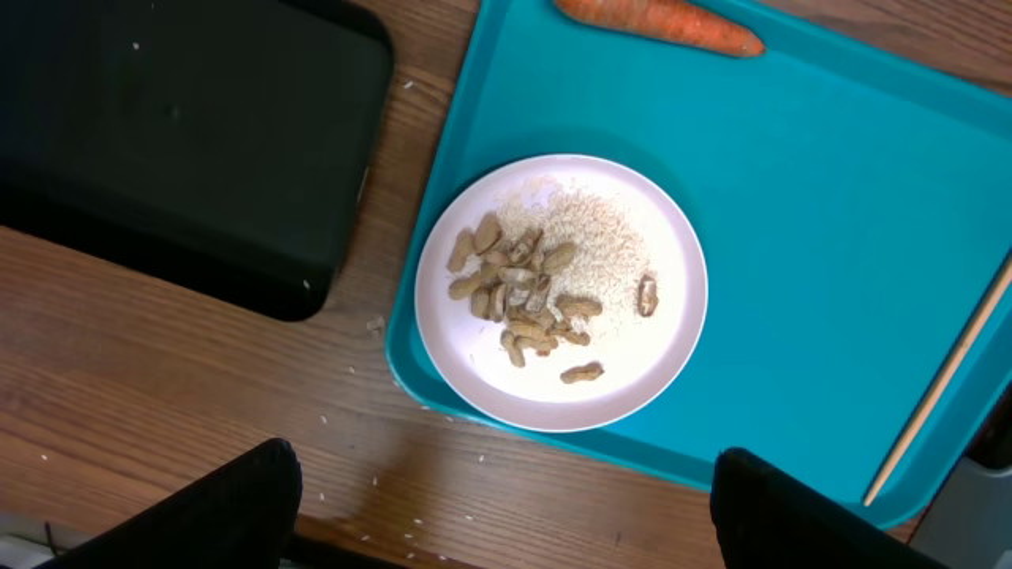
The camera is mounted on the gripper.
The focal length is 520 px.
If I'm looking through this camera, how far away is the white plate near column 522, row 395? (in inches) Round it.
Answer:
14 in.
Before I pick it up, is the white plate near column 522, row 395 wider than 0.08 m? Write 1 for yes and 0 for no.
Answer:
1
